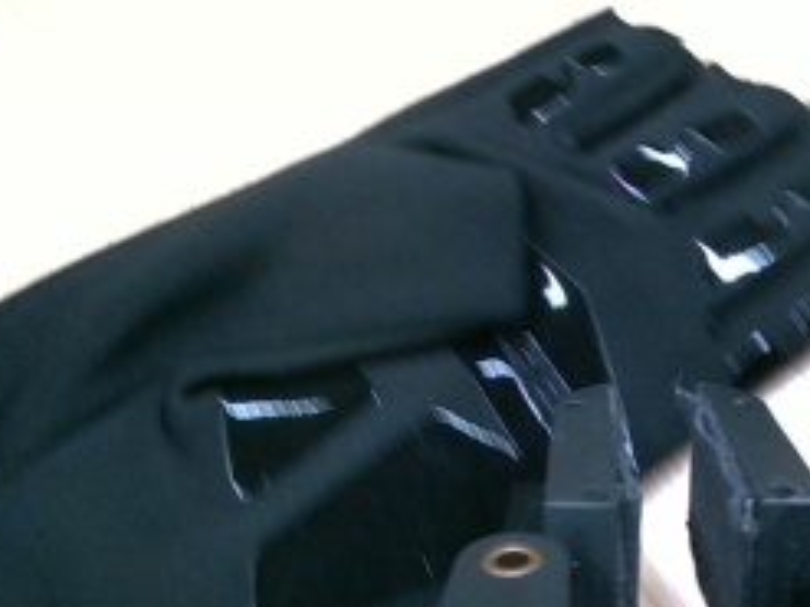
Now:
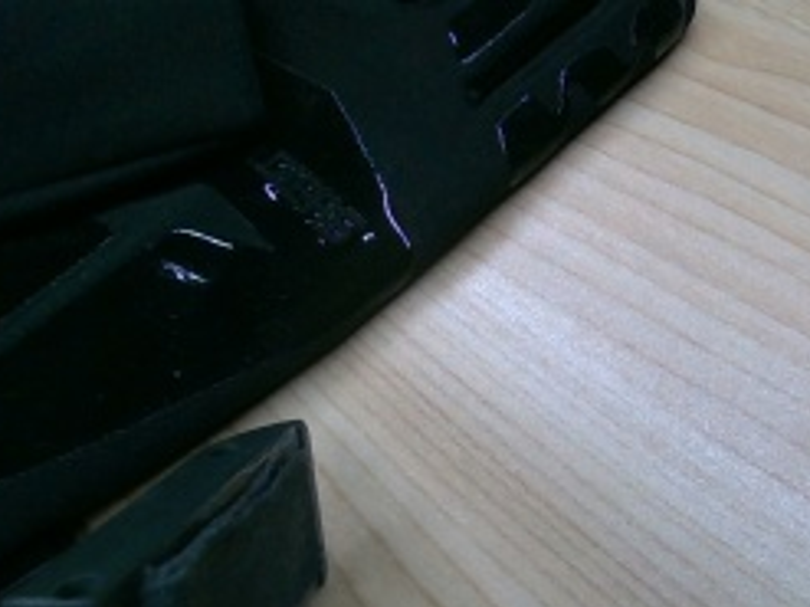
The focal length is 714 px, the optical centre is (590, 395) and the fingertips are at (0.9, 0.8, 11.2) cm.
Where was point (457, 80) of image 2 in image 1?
[700, 303]
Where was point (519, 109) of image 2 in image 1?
[749, 344]
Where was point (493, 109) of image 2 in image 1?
[726, 338]
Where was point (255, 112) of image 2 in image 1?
[517, 301]
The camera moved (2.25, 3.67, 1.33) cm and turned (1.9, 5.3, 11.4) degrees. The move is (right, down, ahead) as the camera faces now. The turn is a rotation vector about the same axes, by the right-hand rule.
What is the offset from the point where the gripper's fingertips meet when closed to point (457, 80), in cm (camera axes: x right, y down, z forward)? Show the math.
In image 1: (700, 303)
Lens distortion: small
Corrected for the turn = (700, 303) rotated by (-1.9, -5.3, -11.4) degrees = (616, 314)
Disparity in y = 314 - 80 = 234 px
Pixels from centre = 314 - 395 = -81 px
Depth = (focal length * move down - pixels from centre * move ahead) / disparity = (714 * 3.67 - (-81) * 1.33) / 234 = (2620.38 - (-107.73)) / 234 = 2728.11 / 234 = 11.7 cm
Right of the camera = (x - centre x) * depth / focal length = (457 - 590) * 11.7 / 714 = -2.2 cm
Down from the camera = (y - centre y) * depth / focal length = (80 - 395) * 11.7 / 714 = -5.2 cm
From the fingertips = (right, down, depth) - fingertips = (-2.2, -5.2, 11.7) - (0.9, 0.8, 11.2) = (-3.1, -6.0, 0.5) cm
Between the fingers? no
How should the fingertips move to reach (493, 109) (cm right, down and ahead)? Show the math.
In image 1: (726, 338)
Lens distortion: small
Corrected for the turn = (726, 338) rotated by (-1.9, -5.3, -11.4) degrees = (647, 343)
Disparity in y = 343 - 109 = 234 px
Pixels from centre = 343 - 395 = -52 px
Depth = (focal length * move down - pixels from centre * move ahead) / disparity = (714 * 3.67 - (-52) * 1.33) / 234 = (2620.38 - (-69.16)) / 234 = 2689.54 / 234 = 11.5 cm
Right of the camera = (x - centre x) * depth / focal length = (493 - 590) * 11.5 / 714 = -1.6 cm
Down from the camera = (y - centre y) * depth / focal length = (109 - 395) * 11.5 / 714 = -4.6 cm
From the fingertips = (right, down, depth) - fingertips = (-1.6, -4.6, 11.5) - (0.9, 0.8, 11.2) = (-2.5, -5.4, 0.3) cm
Between the fingers? no
